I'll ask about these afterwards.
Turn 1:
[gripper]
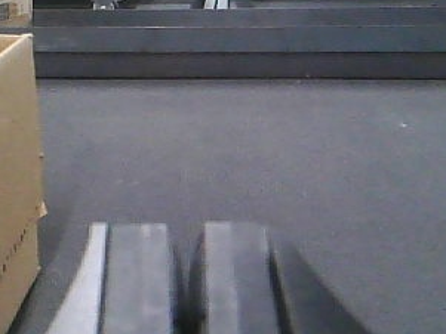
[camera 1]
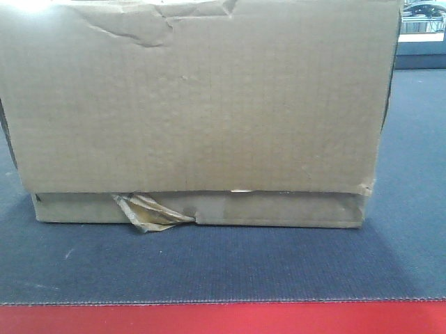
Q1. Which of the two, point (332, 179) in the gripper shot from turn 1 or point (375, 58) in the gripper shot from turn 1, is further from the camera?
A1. point (375, 58) in the gripper shot from turn 1

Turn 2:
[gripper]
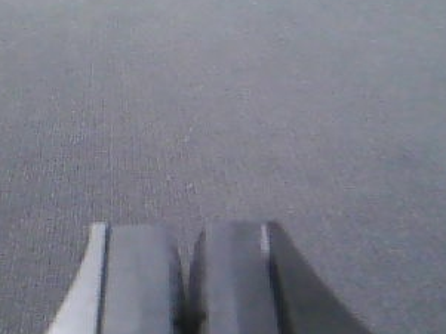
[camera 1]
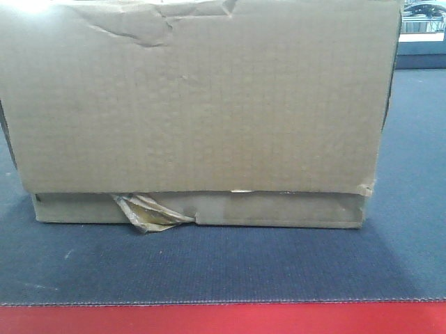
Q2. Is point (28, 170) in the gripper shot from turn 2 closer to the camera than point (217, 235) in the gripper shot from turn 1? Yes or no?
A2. no

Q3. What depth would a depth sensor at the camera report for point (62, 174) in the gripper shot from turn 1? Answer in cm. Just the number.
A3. 76.9

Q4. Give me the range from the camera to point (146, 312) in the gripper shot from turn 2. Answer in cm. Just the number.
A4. 9.0

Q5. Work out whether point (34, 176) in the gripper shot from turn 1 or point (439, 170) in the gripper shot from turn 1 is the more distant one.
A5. point (439, 170) in the gripper shot from turn 1

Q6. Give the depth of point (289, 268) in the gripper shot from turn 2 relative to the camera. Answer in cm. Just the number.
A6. 10.0

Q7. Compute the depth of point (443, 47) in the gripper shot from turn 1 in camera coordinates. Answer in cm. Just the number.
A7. 102.1

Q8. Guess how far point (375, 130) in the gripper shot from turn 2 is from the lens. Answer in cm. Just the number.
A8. 48.8

